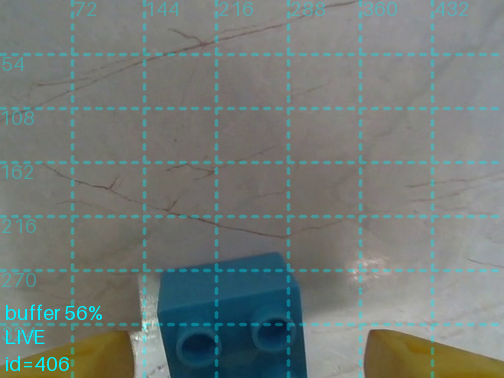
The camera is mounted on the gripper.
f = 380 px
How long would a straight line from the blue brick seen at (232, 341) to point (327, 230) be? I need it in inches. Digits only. 1.5
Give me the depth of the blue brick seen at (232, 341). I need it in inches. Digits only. 3.3
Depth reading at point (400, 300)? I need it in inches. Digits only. 4.4
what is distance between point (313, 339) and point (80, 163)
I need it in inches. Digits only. 3.1
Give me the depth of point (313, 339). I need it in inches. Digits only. 4.3
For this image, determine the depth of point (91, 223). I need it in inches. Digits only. 3.6
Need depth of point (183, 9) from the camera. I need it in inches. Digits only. 3.3
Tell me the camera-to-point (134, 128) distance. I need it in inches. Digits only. 3.5
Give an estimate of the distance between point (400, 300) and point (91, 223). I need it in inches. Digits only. 3.5
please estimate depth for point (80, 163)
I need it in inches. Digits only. 3.5
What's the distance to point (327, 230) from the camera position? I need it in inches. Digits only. 4.0
